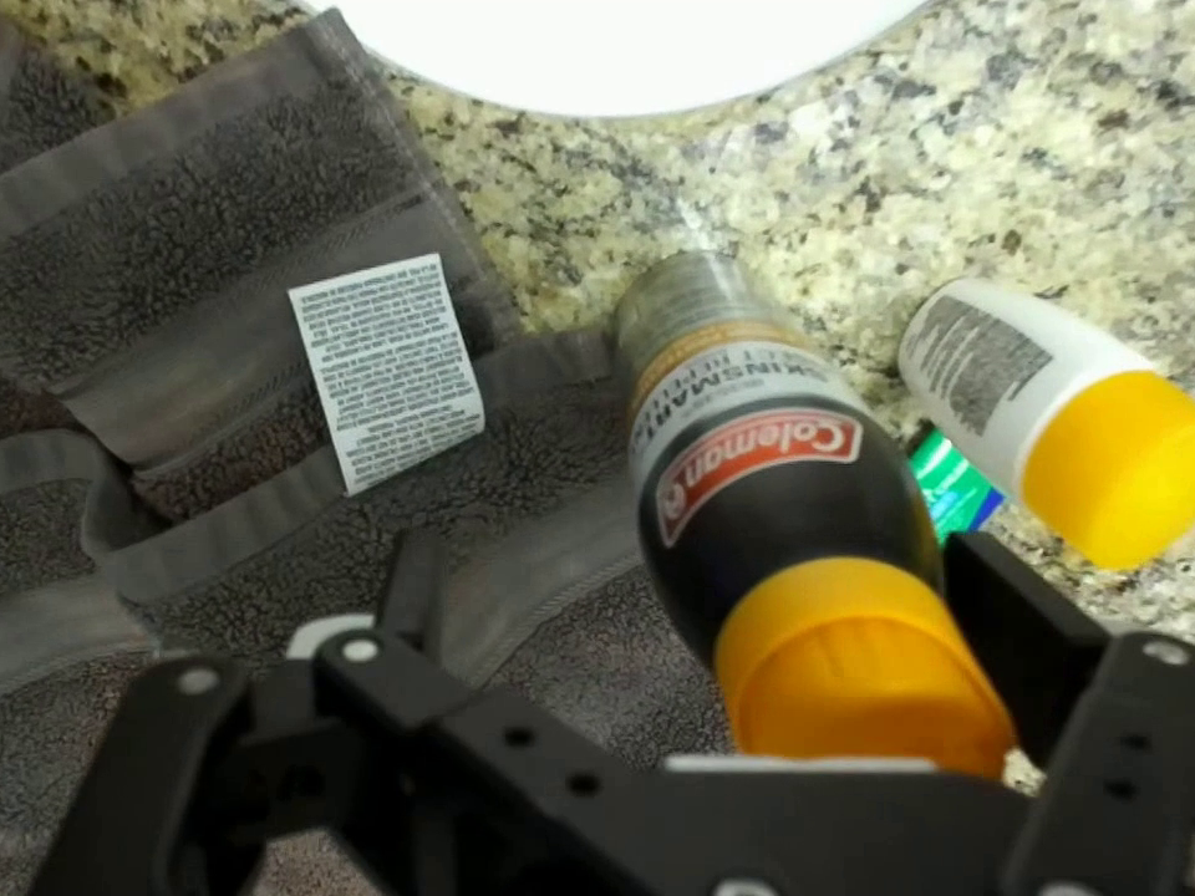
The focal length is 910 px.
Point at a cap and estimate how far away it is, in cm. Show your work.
Pixel: (862, 661)
Endpoints: (716, 646), (985, 675)
Apparent size = √((985 − 716)² + (675 − 646)²) = 271 px
True size ≈ 3.5 cm
Depth = focal length × true size ÷ apparent size = 910 × 3.5 ÷ 271 = 11.8 cm
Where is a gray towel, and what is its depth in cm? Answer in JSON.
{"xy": [214, 362], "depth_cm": 26.8}
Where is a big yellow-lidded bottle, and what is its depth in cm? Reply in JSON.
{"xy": [787, 510], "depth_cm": 14.2}
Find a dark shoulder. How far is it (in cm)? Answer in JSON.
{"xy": [743, 561], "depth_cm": 14.0}
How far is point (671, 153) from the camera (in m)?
0.271
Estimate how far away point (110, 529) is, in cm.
26.3
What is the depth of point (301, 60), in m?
0.259
